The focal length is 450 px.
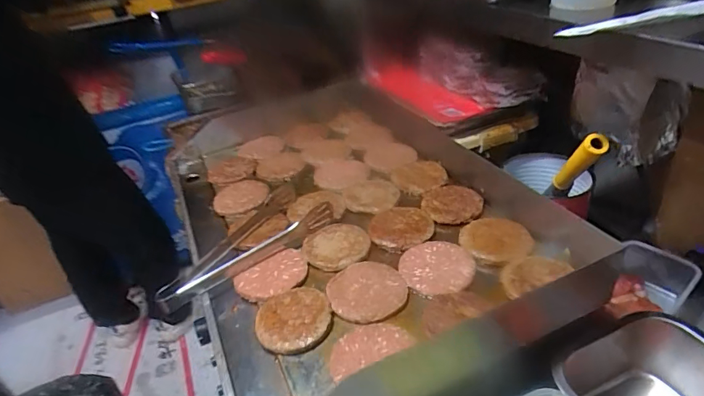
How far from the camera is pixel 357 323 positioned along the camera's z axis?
558mm

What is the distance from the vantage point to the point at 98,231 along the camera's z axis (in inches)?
54.83

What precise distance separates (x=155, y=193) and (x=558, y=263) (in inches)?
56.66

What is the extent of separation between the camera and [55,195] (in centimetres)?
135.2

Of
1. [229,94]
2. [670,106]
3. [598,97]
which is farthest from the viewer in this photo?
[229,94]

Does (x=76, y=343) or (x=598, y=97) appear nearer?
(x=598, y=97)

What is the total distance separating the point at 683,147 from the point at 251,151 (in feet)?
2.532

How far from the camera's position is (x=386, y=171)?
82.8 centimetres

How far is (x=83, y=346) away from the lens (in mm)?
1649

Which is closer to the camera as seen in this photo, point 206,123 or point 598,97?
point 598,97

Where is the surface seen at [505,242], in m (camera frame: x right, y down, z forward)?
(0.219, 0.064, 0.635)

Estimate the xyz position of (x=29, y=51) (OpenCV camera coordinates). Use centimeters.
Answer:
(-89.0, -40.5, 123.3)

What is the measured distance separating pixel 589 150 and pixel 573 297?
192mm

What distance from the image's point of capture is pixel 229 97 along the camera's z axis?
1324 mm

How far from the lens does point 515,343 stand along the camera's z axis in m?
0.522

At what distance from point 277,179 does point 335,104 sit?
0.832ft

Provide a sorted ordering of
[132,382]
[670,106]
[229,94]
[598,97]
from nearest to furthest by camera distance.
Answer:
[670,106]
[598,97]
[229,94]
[132,382]

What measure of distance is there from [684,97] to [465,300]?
1.399 feet

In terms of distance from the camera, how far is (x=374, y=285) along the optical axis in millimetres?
596

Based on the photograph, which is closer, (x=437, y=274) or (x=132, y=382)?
(x=437, y=274)

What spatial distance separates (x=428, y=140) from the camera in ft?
2.860

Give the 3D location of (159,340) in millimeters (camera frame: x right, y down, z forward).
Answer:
(-688, 508, 1594)

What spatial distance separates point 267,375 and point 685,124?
0.687 m
